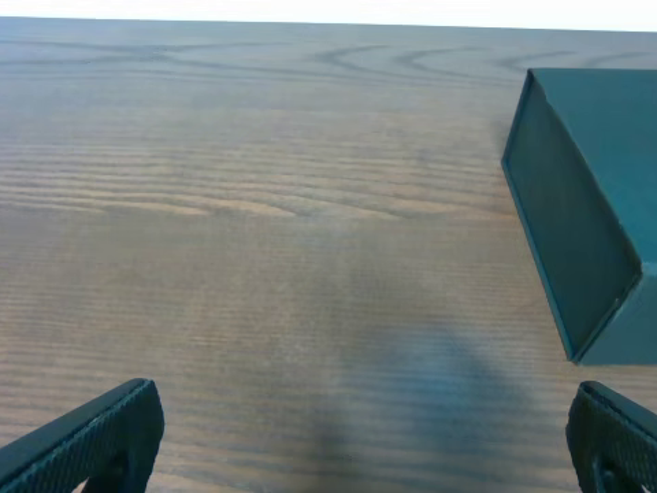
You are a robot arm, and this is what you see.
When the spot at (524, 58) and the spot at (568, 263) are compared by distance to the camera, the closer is the spot at (568, 263).
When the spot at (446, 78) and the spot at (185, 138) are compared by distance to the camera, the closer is the spot at (185, 138).
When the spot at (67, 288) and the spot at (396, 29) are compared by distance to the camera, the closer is the spot at (67, 288).
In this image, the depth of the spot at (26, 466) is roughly 0.064 m.
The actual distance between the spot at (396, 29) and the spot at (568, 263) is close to 0.411 m.
